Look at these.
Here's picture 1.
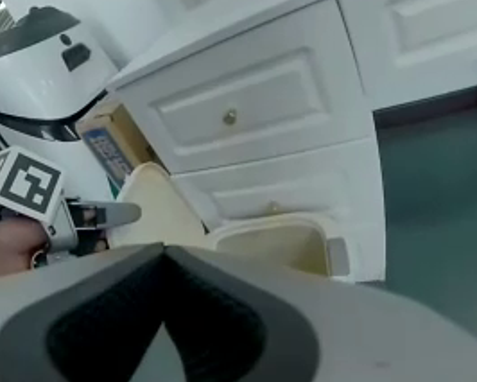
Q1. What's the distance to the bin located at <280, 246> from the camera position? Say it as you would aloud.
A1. five hundred ninety-nine millimetres

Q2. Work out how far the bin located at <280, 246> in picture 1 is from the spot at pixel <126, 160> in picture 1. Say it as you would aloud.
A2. four hundred thirty-one millimetres

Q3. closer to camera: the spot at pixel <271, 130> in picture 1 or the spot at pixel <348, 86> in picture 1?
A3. the spot at pixel <348, 86> in picture 1

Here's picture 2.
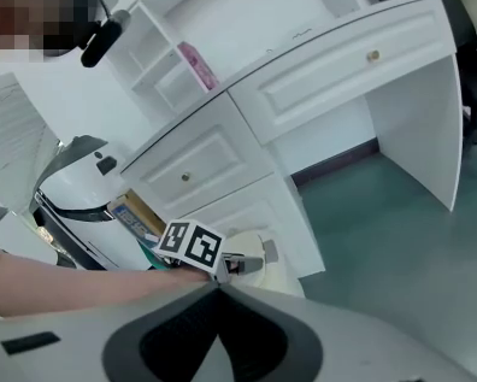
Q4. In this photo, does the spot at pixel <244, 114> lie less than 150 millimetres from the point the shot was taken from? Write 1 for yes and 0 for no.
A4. 0

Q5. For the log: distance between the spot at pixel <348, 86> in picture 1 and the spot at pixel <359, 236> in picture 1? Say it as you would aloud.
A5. three hundred sixty-five millimetres

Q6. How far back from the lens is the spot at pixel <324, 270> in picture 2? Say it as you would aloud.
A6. seven hundred two millimetres

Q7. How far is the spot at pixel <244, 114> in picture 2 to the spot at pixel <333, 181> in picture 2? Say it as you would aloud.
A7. nine hundred forty millimetres

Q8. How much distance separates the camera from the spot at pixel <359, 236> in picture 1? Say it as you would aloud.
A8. six hundred nineteen millimetres

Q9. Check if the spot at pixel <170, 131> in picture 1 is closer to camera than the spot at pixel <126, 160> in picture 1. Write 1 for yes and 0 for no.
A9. 1

